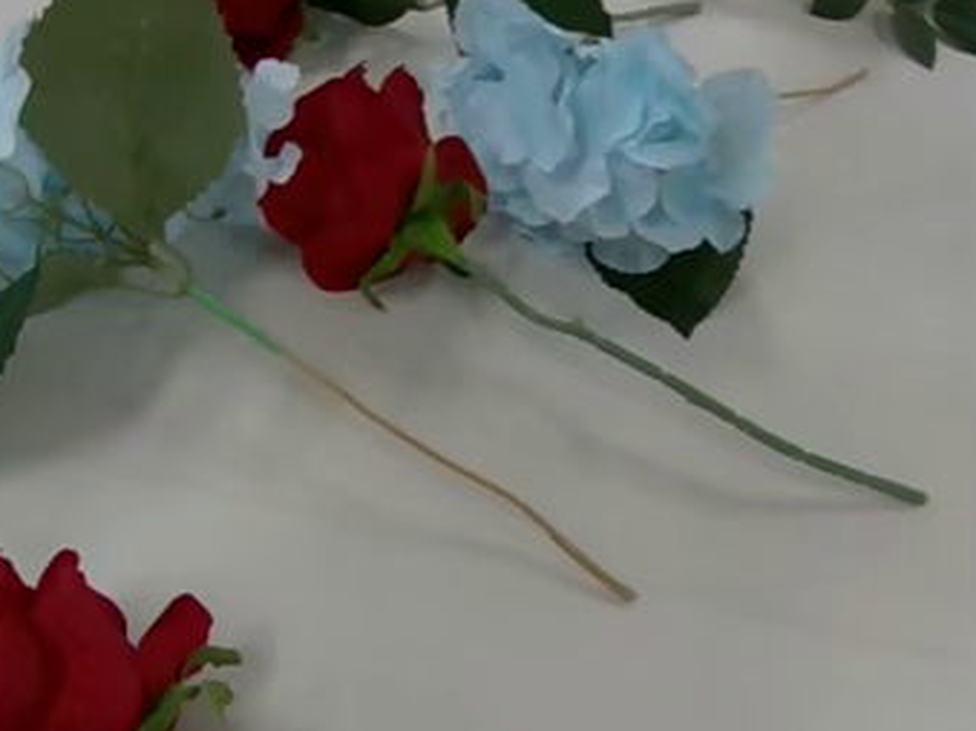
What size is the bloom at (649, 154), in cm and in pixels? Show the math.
Real size ≈ 14.7 cm
Opposite edges: (442, 97), (767, 187)
Apparent size = √((767 − 442)² + (187 − 97)²) = 337 px
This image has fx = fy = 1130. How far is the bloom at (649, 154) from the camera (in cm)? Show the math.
Distance = focal length × real size / apparent size = 1130 × 14.7 / 337 = 49.3 cm
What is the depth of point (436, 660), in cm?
39.6
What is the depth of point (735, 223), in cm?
50.0
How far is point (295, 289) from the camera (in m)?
0.480
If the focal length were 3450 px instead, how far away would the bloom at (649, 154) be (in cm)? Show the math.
Distance = focal length × real size / apparent size = 3450 × 14.7 / 337 = 150.5 cm
